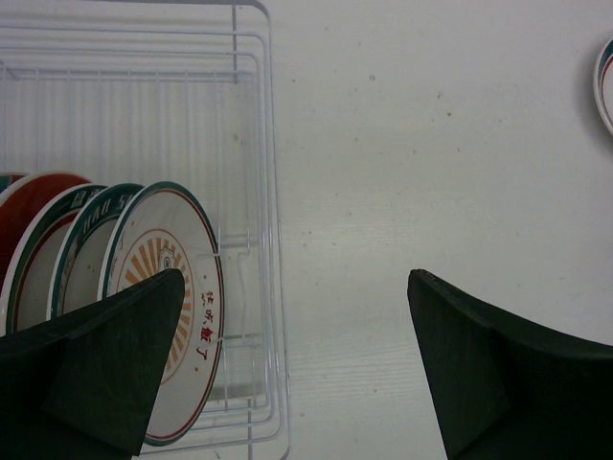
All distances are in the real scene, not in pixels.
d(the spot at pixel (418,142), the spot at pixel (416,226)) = 4.1 in
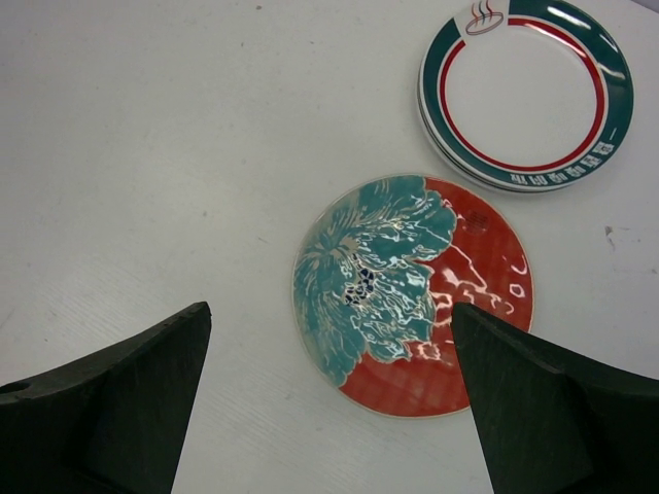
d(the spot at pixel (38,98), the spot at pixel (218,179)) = 8.2 in
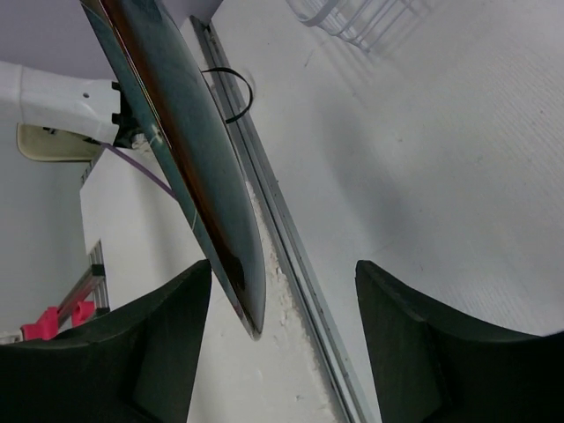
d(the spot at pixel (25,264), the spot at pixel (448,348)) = 82.2 in
